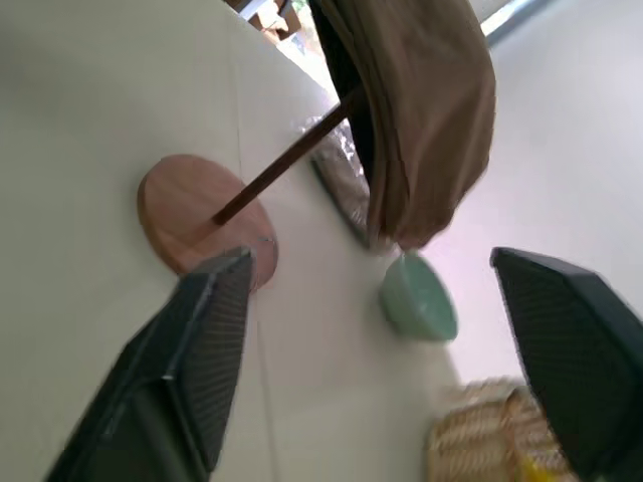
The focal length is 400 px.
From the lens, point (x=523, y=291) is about 0.088 metres away.
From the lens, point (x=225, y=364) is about 0.078 metres away.
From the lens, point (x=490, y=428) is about 0.381 metres away.
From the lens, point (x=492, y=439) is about 0.372 metres away.
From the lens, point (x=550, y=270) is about 0.078 metres away.
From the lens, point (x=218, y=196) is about 0.384 metres away.
